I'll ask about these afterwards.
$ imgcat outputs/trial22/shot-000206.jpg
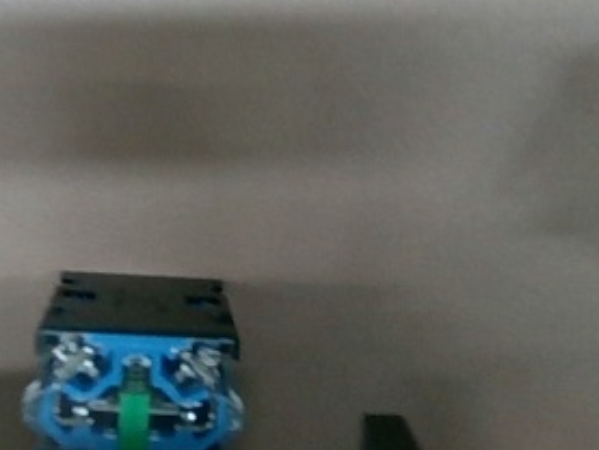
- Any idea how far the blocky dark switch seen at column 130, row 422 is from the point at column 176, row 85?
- 6.1 cm
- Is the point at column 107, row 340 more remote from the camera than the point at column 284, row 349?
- No
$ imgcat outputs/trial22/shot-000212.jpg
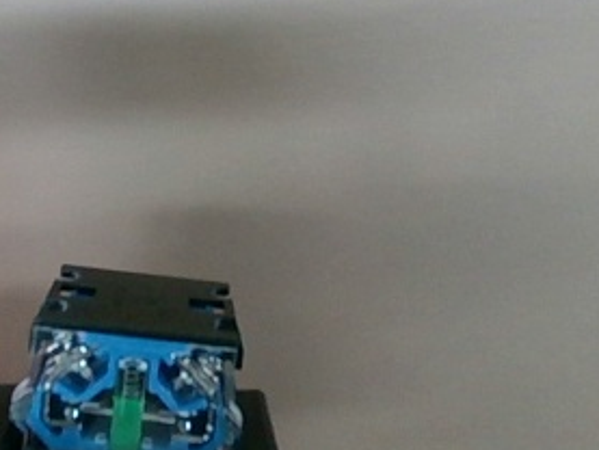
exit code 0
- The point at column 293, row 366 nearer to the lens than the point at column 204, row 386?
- No
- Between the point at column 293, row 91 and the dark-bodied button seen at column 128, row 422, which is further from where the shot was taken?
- The point at column 293, row 91
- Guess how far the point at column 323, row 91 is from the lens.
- 22.5 cm
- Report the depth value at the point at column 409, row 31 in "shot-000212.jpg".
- 22.4 cm
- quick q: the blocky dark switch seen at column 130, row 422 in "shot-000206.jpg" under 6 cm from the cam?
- No
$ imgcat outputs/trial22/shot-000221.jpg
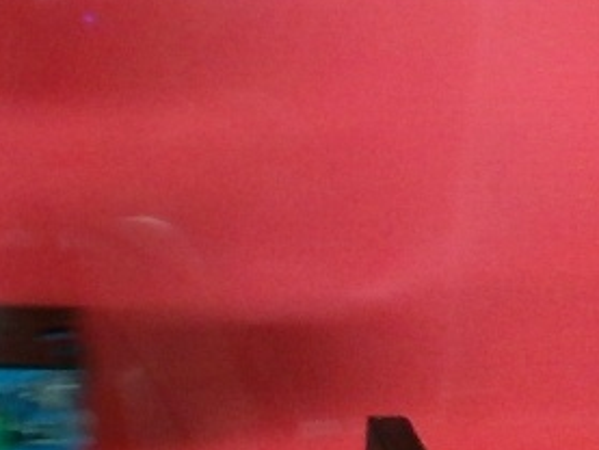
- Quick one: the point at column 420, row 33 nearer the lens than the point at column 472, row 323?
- Yes
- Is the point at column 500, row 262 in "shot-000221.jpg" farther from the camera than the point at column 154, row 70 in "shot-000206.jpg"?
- Yes
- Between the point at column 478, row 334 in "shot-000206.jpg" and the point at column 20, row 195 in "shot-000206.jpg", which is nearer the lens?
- The point at column 20, row 195 in "shot-000206.jpg"
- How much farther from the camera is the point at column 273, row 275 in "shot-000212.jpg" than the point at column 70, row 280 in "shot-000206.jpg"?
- 7.8 cm
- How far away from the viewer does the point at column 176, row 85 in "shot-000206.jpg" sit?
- 15.6 cm
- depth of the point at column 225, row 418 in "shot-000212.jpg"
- 13.9 cm
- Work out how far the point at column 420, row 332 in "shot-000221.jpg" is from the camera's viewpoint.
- 21.2 cm
